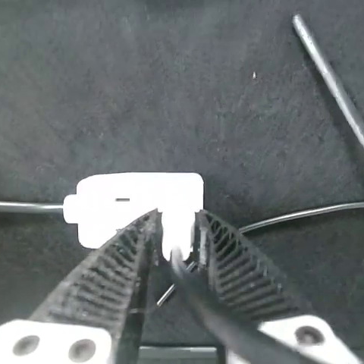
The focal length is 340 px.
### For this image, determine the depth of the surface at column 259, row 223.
14.6 centimetres.

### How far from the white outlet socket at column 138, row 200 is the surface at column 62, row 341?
6.9 centimetres.

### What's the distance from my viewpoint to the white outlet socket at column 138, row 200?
13.8 centimetres.

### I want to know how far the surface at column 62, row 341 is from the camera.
7.4 centimetres.

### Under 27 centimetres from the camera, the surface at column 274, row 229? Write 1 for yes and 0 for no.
1

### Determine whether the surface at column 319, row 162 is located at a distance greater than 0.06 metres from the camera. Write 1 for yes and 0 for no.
1

